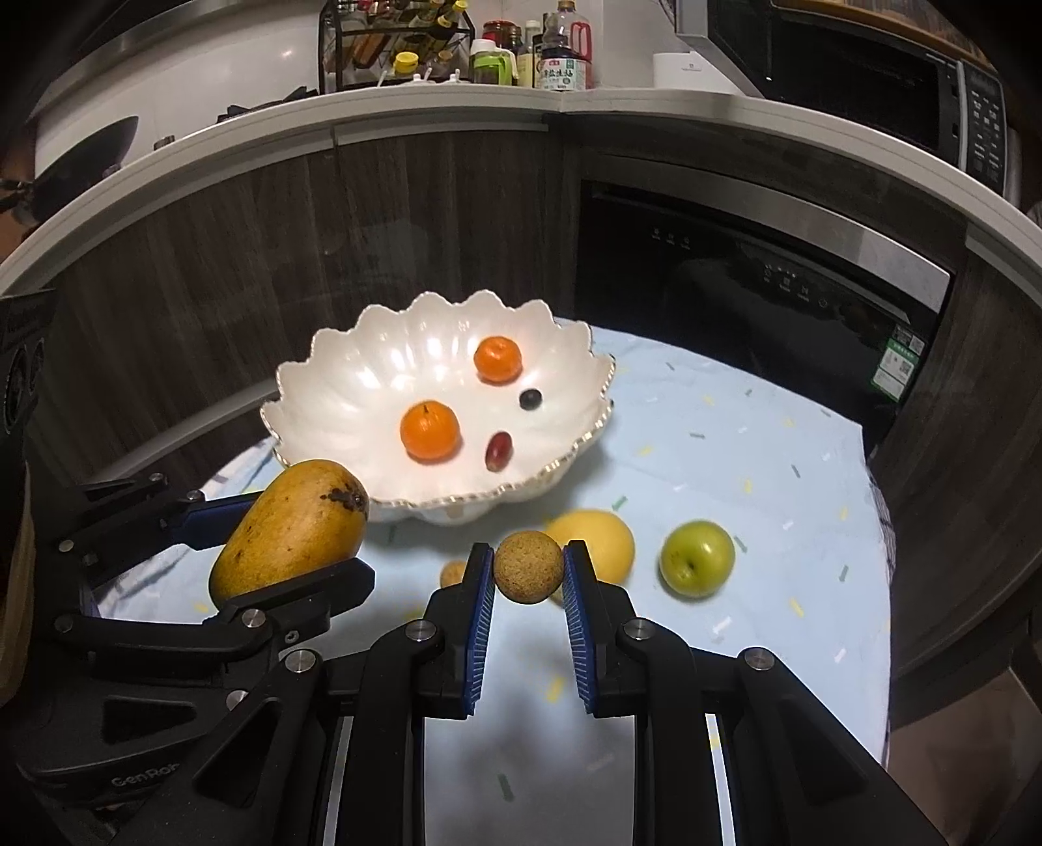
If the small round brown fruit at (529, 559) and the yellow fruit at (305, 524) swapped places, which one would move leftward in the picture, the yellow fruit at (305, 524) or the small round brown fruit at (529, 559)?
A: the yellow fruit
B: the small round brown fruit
B
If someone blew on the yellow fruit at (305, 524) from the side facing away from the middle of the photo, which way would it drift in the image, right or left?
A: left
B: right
B
